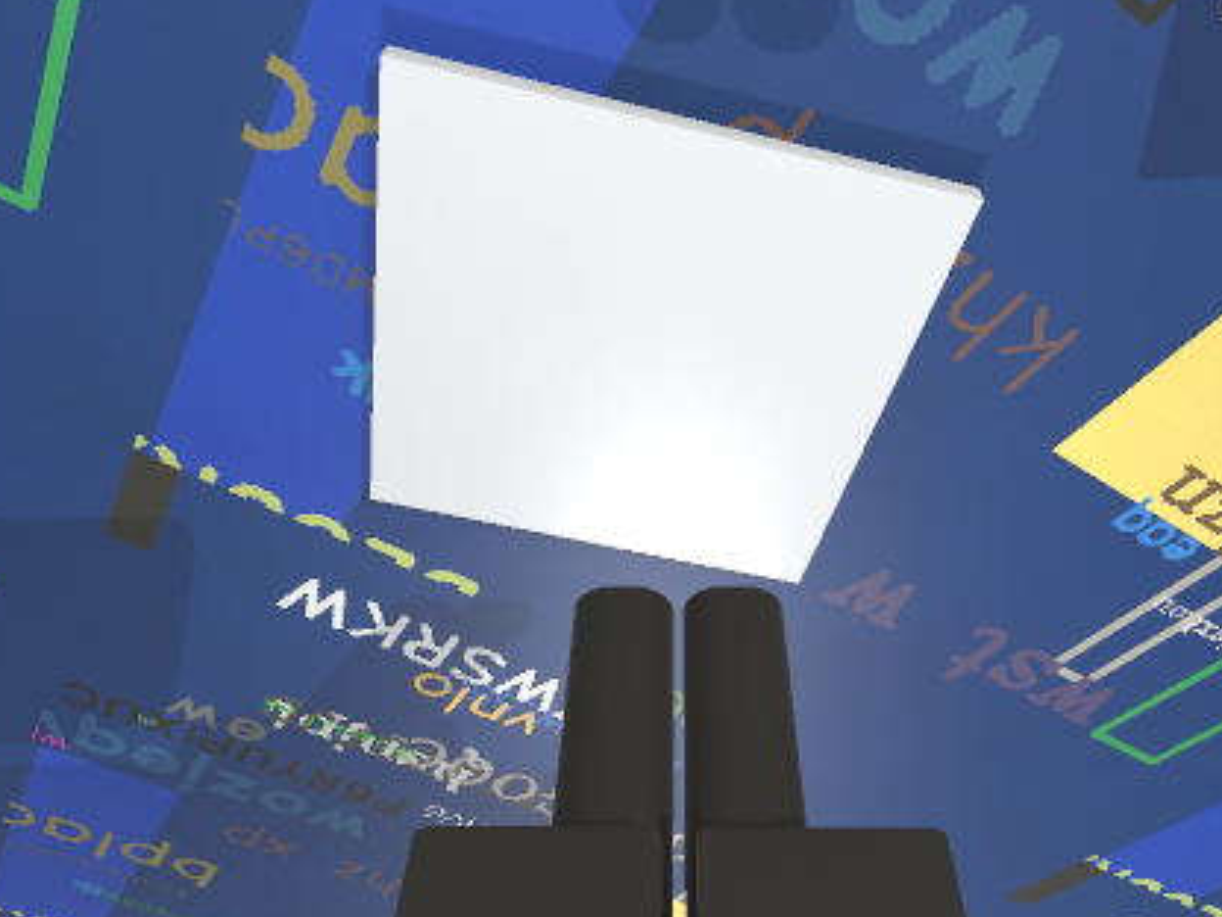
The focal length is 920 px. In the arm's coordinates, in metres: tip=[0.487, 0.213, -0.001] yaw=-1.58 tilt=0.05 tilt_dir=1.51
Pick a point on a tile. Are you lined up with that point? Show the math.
Tile: pixel (635, 315)
Going straight down, the gripper lands at: (691, 405)
Gap right in the picture ≈ -0.008 m
Gap up in the picture ≈ 0.016 m
Picture right, in the arm's axes = (cos(yaw), sin(yaw)) = (cos(-1.58), sin(-1.58)) = (-0.009, -1.000)
Picture up, in the arm's axes = (-sin(yaw), cos(yaw)) = (1.000, -0.009)
Move = gap right * picture right + gap up * picture up = -0.008 * (-0.009, -1.000) + 0.016 * (1.000, -0.009) = (0.016, 0.008) m
Target = tip + move = (0.487, 0.213) + (0.016, 0.008) = (0.503, 0.221) m
Length of the move = sqrt(0.016^2 + 0.008^2) = 0.018 m
Lined up (within 0.02 m)? 0.018 < 0.02, so yes
